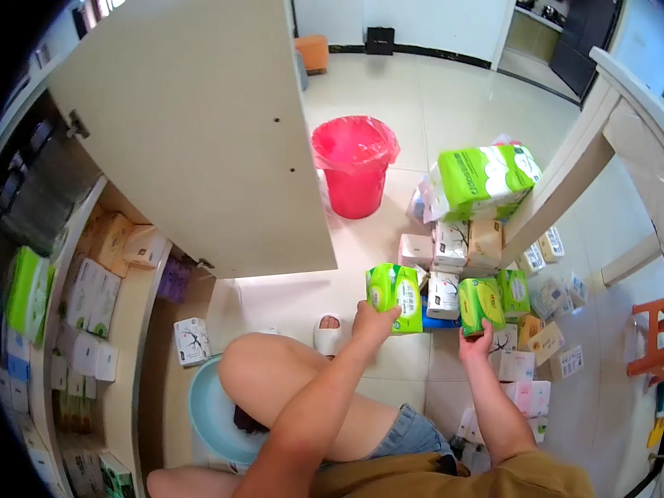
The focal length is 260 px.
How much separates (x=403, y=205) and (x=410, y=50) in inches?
63.93

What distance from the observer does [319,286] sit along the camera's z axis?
0.796 metres

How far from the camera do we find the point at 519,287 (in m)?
0.571

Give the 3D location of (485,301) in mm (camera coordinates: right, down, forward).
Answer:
(345, 119, 494)

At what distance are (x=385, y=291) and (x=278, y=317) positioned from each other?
1.381 ft

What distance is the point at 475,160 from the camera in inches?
19.03

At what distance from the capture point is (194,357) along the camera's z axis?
569 mm

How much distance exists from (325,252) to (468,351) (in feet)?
1.273

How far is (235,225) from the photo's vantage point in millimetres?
498

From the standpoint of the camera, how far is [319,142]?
2.410 feet

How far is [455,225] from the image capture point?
0.644 m

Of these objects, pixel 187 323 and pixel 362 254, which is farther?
pixel 362 254

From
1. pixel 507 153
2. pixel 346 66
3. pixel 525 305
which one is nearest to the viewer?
pixel 507 153

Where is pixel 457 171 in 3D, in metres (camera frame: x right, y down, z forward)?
(0.268, -0.172, 0.488)

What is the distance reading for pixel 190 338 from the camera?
59.4 cm

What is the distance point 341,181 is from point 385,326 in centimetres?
50.5

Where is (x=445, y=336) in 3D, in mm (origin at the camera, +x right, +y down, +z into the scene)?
(334, 265, 679)

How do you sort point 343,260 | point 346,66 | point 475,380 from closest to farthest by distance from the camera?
point 475,380 → point 343,260 → point 346,66

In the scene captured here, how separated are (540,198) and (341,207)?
59.8cm

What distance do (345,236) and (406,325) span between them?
472 millimetres

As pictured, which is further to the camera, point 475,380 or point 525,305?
point 525,305

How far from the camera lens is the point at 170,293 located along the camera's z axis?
0.630 metres

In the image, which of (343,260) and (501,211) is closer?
(501,211)
